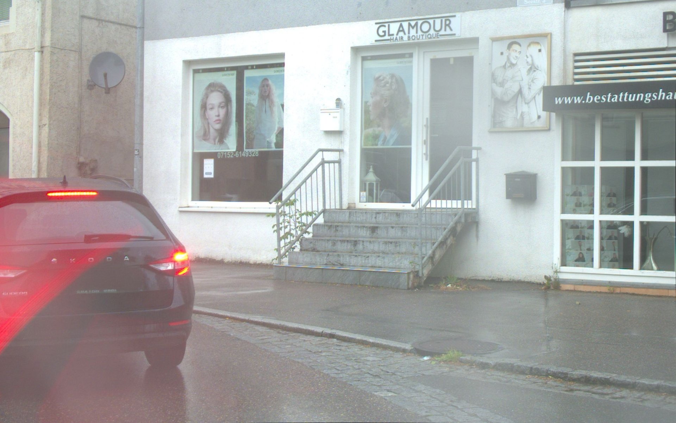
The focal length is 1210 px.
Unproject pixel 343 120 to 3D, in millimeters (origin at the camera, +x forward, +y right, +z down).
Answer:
(17727, 109, -1262)

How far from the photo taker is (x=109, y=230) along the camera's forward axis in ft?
27.0

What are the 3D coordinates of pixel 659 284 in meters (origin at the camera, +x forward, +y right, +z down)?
(14.62, 3.92, 0.94)

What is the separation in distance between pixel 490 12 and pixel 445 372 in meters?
8.05

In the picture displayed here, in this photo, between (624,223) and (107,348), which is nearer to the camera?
(107,348)

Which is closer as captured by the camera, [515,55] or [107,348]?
[107,348]

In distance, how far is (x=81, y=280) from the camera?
8081mm

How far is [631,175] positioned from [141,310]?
30.0 feet

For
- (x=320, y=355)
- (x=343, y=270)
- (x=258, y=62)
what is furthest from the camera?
(x=258, y=62)

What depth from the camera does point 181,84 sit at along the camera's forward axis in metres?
19.8

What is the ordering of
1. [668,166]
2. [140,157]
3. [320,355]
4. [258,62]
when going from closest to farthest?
1. [320,355]
2. [668,166]
3. [258,62]
4. [140,157]

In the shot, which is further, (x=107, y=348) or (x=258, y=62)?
(x=258, y=62)

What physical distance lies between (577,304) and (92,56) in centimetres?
1112

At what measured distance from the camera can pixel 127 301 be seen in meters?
8.35

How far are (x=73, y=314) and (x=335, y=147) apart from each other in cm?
1007

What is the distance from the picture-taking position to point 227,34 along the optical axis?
1909 centimetres

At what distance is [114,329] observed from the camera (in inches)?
320

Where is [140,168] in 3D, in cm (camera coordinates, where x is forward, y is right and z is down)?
(2375, -385, -75)

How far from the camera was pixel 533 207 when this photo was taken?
16013 mm

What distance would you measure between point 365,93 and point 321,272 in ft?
10.5

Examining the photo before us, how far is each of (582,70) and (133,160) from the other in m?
10.7

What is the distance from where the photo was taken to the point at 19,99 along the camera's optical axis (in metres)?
22.5

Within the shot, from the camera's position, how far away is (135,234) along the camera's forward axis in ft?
27.0
